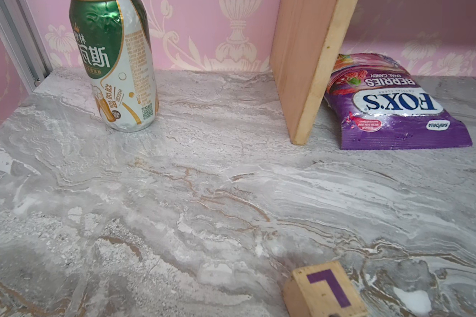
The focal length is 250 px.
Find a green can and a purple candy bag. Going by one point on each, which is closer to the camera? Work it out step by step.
Green can: pixel (115, 57), depth ~ 21.5 cm
Purple candy bag: pixel (388, 103), depth ~ 25.9 cm
Comparison: 21.5 < 25.9
Closer to the camera: green can
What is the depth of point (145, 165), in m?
0.243
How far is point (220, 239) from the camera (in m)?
0.190
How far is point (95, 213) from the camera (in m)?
0.206
